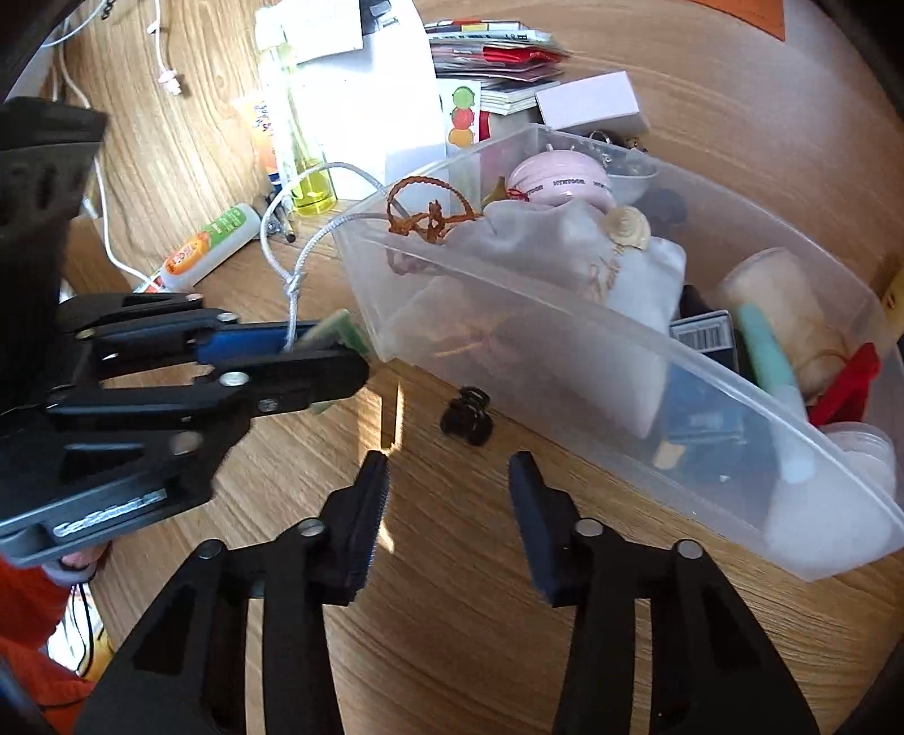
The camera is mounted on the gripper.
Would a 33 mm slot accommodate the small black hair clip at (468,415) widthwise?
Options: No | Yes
Yes
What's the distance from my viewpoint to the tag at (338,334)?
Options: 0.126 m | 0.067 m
0.126 m
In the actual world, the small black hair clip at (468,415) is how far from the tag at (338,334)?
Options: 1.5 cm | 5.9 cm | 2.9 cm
5.9 cm
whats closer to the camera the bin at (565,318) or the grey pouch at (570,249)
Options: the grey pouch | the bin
the bin
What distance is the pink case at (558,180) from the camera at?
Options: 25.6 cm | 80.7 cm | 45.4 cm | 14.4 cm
14.4 cm
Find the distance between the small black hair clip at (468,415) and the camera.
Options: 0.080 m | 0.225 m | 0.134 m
0.134 m
